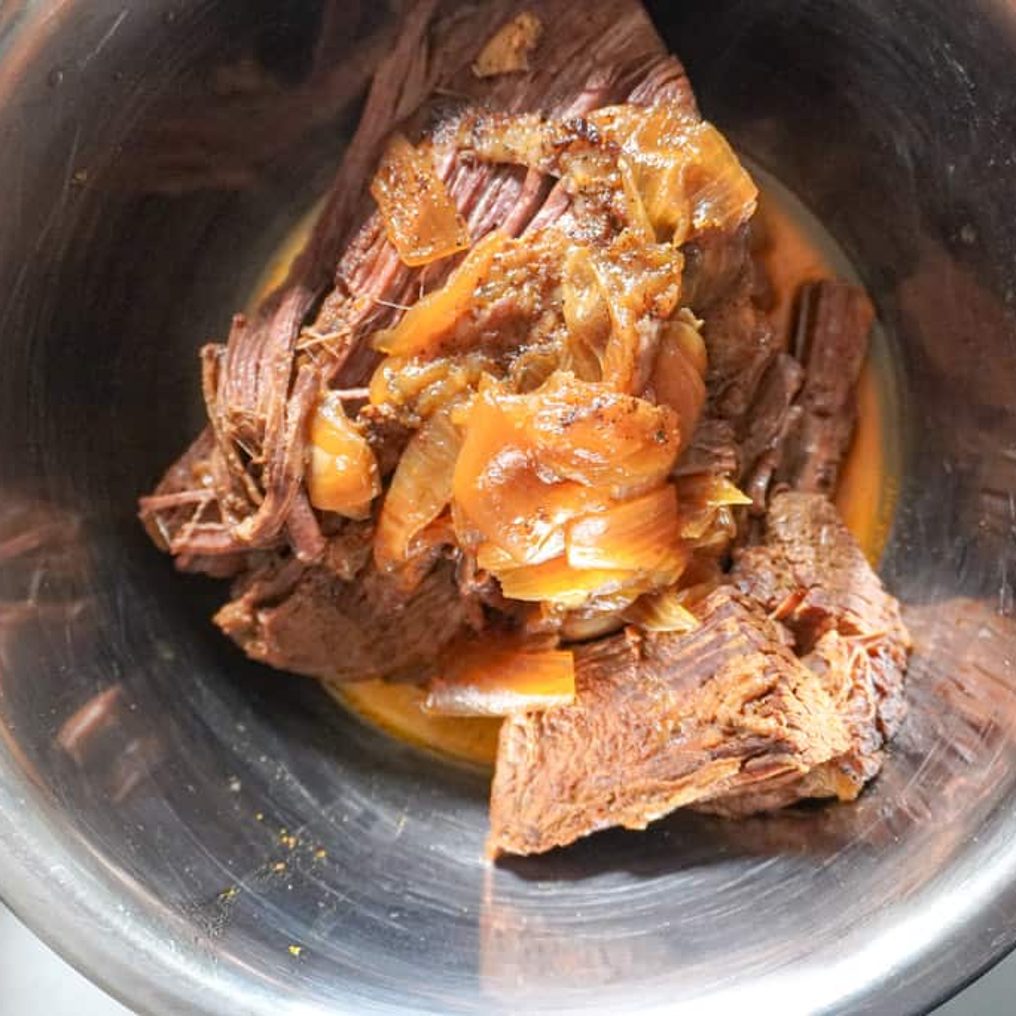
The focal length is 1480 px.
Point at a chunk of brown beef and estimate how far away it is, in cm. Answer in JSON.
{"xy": [662, 732], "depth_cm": 29.3}
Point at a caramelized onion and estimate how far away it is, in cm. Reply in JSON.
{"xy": [595, 435], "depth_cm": 27.0}
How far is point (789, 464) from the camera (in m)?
0.328
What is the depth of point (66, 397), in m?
0.299
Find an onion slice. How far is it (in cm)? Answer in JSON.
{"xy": [502, 677], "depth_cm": 31.3}
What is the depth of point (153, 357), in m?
0.323
